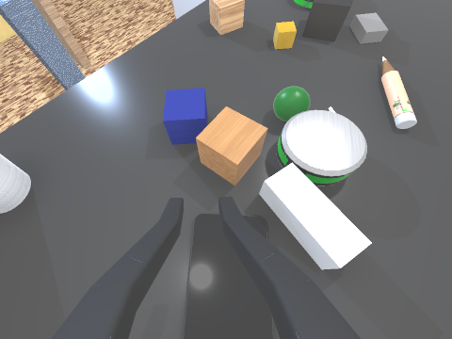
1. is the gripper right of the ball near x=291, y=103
no
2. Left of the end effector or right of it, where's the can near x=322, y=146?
In the photo, the can near x=322, y=146 is found to the right of the gripper.
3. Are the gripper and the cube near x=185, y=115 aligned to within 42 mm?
no
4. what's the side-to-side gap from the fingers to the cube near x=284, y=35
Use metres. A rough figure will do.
The lateral offset of the cube near x=284, y=35 from the gripper fingertips is 0.13 m right.
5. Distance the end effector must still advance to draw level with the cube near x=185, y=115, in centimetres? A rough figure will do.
The cube near x=185, y=115 lies ahead of the gripper tips, along the gripper axis, by 12 cm.
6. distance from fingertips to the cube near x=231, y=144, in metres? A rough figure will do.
The straight-line distance between the gripper tips and the cube near x=231, y=144 is 0.09 m.
